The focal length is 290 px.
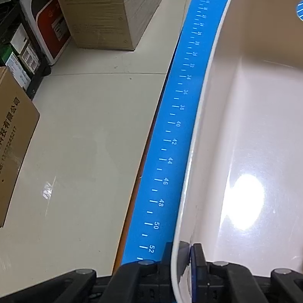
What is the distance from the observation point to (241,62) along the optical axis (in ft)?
0.951

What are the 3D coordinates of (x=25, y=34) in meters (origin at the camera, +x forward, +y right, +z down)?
(0.835, -0.425, -0.395)

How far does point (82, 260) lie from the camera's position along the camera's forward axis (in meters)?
0.674

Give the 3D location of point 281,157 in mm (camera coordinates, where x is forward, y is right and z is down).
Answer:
(239, 117, 4)

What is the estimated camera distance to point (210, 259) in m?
0.204

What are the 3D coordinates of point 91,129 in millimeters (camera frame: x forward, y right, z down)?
(852, -181, -69)

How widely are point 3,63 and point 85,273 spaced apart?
33.22 inches

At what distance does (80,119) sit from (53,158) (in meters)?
0.149

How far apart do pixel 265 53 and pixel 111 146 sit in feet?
1.927

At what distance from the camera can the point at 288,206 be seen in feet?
0.711

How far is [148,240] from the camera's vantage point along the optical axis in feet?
0.719

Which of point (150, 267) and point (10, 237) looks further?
point (10, 237)

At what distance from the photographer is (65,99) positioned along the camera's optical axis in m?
0.923

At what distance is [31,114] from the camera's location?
84.7 cm

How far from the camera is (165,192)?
23.5cm

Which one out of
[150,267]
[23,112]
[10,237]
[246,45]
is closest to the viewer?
[150,267]

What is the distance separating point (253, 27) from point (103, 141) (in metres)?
0.620

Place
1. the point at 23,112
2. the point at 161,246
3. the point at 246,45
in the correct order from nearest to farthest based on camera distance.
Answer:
the point at 161,246 → the point at 246,45 → the point at 23,112

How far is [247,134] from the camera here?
0.255 m

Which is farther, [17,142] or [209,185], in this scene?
[17,142]

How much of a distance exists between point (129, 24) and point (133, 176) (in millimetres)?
506

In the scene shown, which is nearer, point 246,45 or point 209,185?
point 209,185

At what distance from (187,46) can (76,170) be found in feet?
1.855
